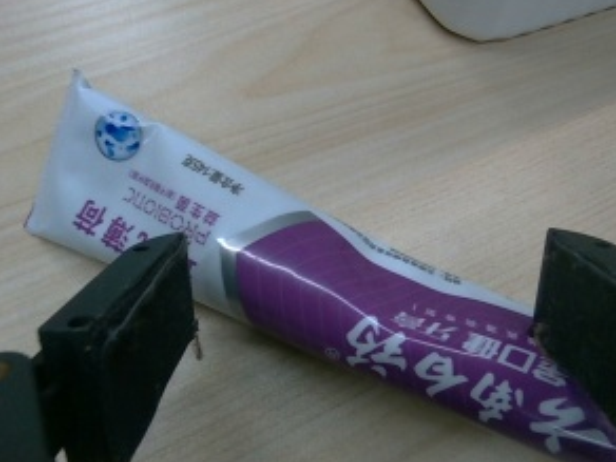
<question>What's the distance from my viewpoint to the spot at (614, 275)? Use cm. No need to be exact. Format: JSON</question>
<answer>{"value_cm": 7}</answer>
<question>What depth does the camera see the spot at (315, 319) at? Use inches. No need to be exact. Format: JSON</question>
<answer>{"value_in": 4}</answer>
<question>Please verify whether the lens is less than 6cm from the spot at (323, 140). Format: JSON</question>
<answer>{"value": false}</answer>
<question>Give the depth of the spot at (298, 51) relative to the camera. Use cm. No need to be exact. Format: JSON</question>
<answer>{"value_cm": 16}</answer>
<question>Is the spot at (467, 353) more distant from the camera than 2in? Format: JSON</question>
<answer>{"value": true}</answer>
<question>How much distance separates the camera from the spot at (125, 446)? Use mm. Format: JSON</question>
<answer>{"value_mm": 69}</answer>
